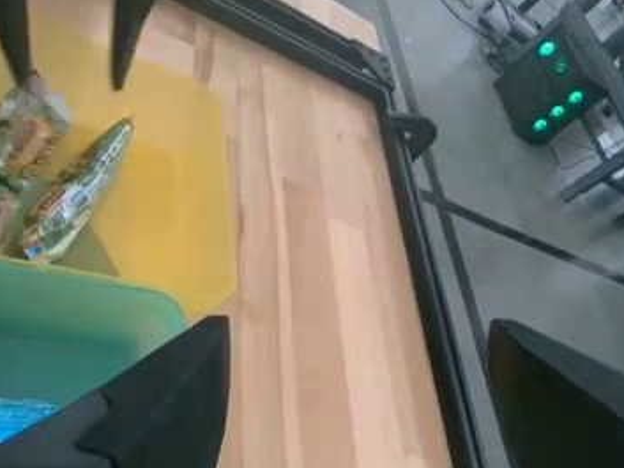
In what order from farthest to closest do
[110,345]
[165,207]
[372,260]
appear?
[372,260] → [165,207] → [110,345]

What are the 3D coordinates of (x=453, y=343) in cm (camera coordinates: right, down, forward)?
(12.8, 10.0, 51.8)

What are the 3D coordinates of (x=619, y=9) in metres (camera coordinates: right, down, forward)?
(1.878, -1.370, 3.506)

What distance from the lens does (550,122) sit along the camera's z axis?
10.895 ft

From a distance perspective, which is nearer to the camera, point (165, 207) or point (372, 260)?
point (165, 207)

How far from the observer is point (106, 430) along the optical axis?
0.062 meters

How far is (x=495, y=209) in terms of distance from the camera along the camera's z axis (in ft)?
8.892

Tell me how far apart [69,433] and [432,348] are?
0.483 metres

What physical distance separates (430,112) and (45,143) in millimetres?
2663

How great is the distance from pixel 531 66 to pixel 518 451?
12.304 feet

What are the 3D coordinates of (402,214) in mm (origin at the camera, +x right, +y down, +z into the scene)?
(95, -20, 608)

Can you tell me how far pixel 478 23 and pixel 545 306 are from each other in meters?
2.314

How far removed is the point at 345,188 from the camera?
1.914ft

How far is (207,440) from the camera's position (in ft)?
0.287

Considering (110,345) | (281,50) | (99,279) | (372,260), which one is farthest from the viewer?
(281,50)

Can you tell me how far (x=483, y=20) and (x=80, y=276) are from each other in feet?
13.821

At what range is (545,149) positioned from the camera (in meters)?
3.505

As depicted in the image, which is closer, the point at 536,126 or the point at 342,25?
the point at 342,25

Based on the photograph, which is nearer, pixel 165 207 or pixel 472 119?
pixel 165 207

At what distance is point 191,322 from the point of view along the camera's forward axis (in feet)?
1.104

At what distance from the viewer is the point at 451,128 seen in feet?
9.539

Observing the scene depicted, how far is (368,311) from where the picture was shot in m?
0.502

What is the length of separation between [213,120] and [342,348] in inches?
8.10
